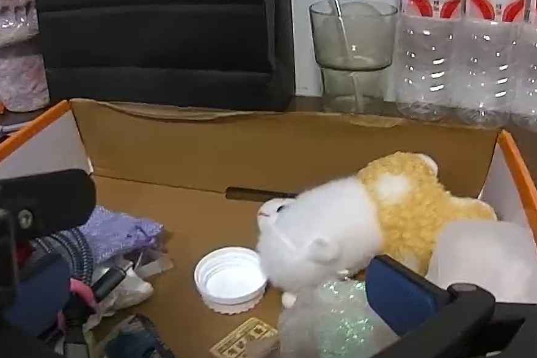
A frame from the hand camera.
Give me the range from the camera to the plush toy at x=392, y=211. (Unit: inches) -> That's 9.0in.
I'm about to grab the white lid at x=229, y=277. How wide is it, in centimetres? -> I'd say 3.8cm.
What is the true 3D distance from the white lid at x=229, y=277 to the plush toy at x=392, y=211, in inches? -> That's roughly 3.8in.
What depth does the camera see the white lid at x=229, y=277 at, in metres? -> Depth: 0.246m.
